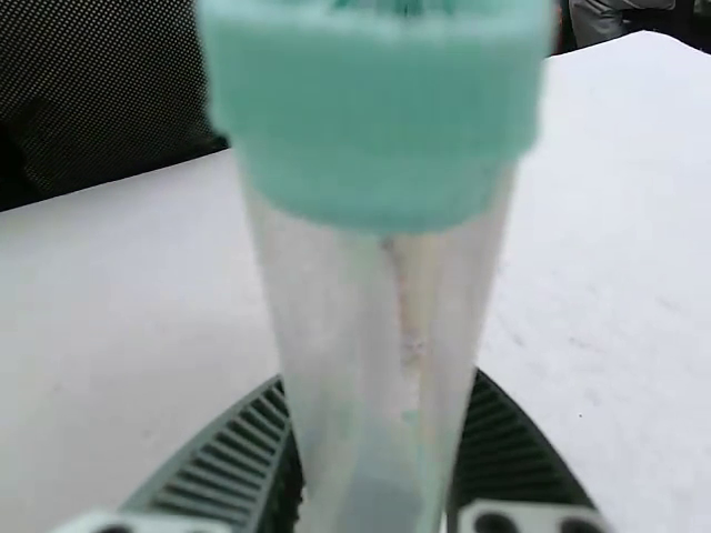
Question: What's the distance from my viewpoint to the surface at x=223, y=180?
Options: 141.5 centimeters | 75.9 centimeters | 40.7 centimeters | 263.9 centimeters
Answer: 40.7 centimeters

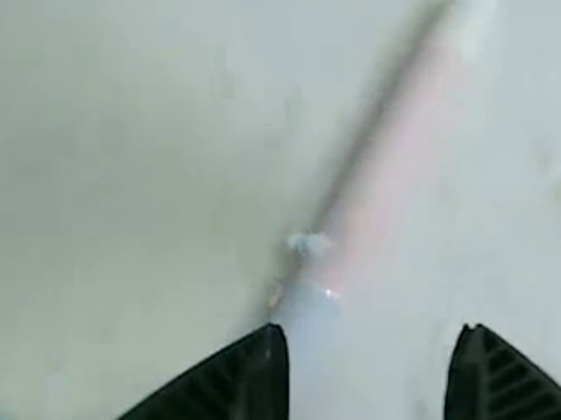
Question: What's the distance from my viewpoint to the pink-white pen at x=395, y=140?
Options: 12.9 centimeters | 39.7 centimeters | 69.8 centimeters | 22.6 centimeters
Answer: 22.6 centimeters

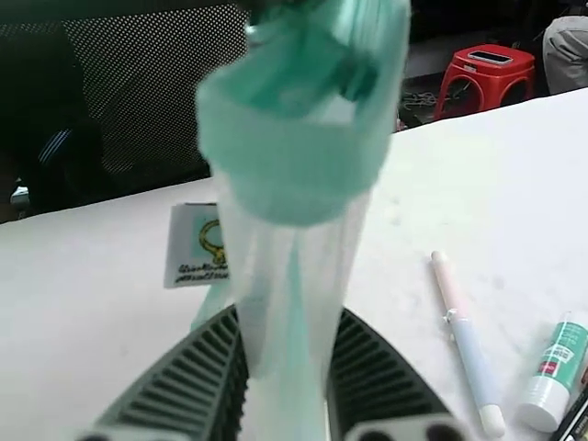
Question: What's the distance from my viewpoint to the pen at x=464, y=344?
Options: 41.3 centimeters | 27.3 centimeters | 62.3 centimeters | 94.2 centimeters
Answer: 27.3 centimeters

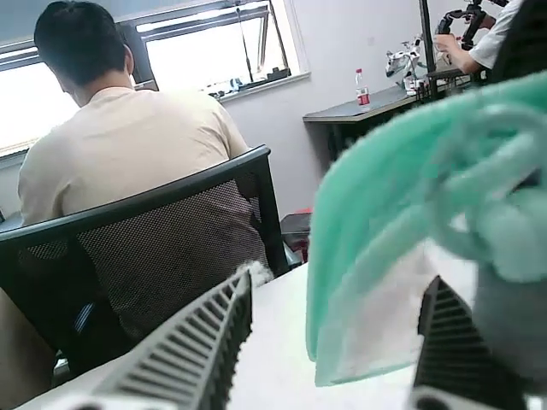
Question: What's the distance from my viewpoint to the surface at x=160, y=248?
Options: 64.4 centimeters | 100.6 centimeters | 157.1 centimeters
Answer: 64.4 centimeters

